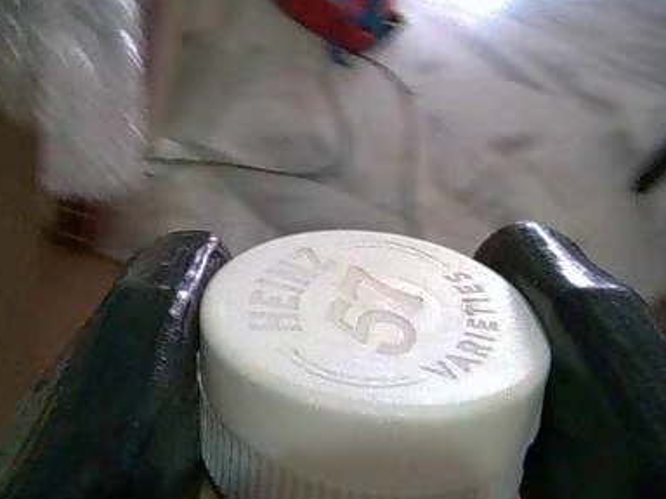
- the sauce bottle at column 375, row 395 distance from viewpoint: 65 mm
- farther item, the spot at column 125, row 347 vs the spot at column 526, row 236: the spot at column 526, row 236
- the sauce bottle at column 375, row 395–the spot at column 326, row 489 distance: 10 mm
- camera depth of the spot at column 302, row 259: 87 mm
